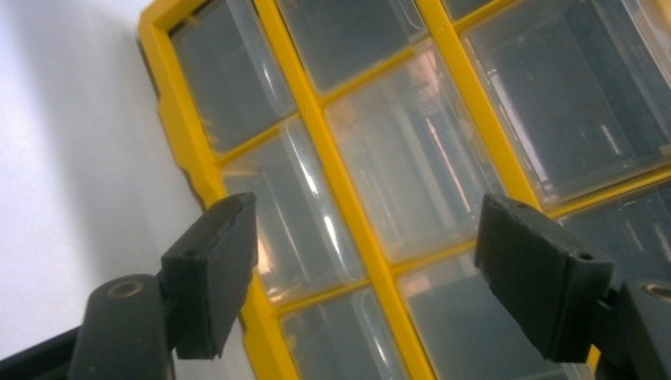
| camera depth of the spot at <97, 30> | 9.8 inches |
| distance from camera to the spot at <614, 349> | 2.4 inches |
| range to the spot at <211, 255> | 2.7 inches |
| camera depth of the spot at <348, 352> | 9.2 inches |
